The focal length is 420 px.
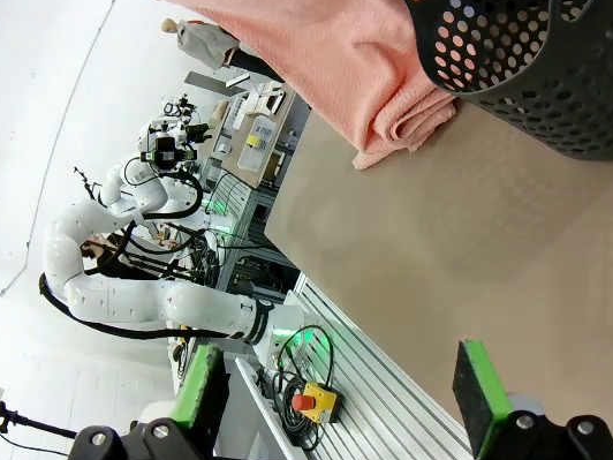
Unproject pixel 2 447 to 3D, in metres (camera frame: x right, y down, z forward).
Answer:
(-1.648, 1.146, 1.591)

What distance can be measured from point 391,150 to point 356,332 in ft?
1.41

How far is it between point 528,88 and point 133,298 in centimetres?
92.4

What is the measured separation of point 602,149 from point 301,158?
91.5 cm

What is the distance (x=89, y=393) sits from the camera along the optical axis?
263.6 cm

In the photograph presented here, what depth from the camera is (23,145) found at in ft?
9.96

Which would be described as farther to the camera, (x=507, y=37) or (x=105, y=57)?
(x=105, y=57)

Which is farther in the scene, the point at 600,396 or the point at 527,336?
the point at 527,336

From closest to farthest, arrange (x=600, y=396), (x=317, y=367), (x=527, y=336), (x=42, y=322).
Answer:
(x=600, y=396)
(x=527, y=336)
(x=317, y=367)
(x=42, y=322)

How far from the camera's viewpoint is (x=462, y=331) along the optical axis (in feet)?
1.63

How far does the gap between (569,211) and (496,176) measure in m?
0.14

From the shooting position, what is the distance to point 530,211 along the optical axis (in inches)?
17.97

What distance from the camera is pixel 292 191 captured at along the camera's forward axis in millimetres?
1175

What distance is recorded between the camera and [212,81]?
10.676 ft

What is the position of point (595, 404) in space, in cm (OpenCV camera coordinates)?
(27.5, 16.6, 30.7)

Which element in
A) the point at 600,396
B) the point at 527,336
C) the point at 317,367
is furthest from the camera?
the point at 317,367

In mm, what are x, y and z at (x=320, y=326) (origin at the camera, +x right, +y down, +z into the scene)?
(37, 254, 1077)

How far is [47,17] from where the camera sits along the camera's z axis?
107.62 inches

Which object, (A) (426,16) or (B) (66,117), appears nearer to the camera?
(A) (426,16)

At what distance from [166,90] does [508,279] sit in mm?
3432

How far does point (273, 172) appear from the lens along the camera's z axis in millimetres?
2108

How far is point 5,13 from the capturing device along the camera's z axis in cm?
257.3

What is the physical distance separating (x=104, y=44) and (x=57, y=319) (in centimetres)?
235.6
